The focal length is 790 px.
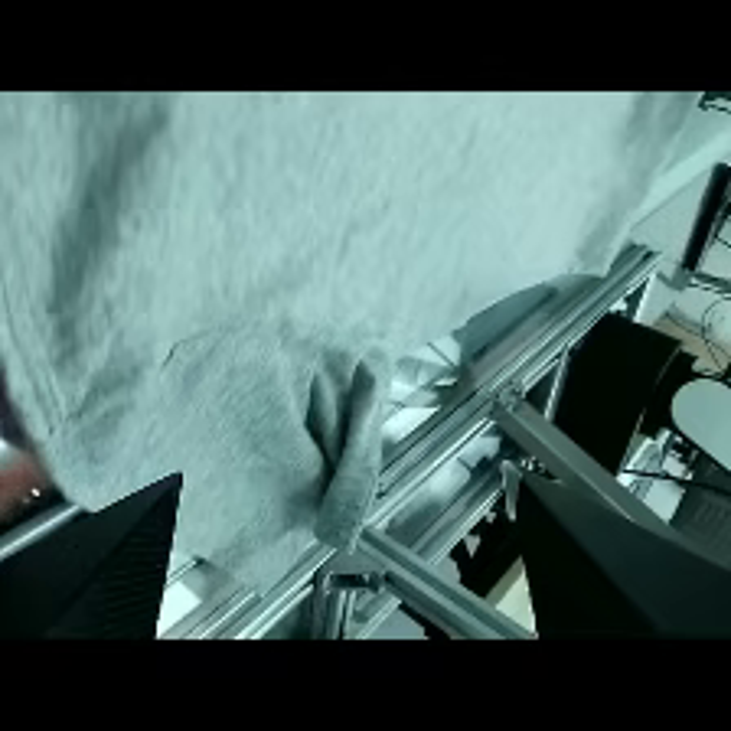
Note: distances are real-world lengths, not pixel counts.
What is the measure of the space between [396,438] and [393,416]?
3.1 cm

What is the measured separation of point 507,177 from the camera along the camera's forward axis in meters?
0.45

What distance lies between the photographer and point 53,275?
228mm

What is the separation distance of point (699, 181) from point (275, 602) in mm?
757

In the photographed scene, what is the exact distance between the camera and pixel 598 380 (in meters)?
0.69

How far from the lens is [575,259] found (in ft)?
2.03

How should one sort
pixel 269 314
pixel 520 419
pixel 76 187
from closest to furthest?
pixel 76 187 → pixel 269 314 → pixel 520 419

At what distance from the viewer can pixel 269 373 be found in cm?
32.7

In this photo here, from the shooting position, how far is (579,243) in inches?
24.17

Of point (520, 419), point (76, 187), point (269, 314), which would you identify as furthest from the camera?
point (520, 419)

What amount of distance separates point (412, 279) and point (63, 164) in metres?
0.23

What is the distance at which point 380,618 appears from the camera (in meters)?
0.49

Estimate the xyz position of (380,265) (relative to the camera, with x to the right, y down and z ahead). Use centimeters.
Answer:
(1.9, -5.4, 37.8)

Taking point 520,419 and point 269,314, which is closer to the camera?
point 269,314

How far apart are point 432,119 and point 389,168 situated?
3.6cm

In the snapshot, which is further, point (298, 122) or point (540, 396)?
point (540, 396)

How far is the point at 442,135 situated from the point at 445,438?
23.3 cm

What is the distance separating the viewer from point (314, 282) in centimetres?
33.8

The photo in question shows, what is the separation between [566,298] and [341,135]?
1.401 ft

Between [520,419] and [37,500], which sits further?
[520,419]

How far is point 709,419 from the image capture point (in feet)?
2.08

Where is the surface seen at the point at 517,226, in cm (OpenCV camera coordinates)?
(11.1, -9.6, 49.4)

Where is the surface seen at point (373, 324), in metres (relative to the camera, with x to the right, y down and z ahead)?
(0.016, -0.027, 0.393)
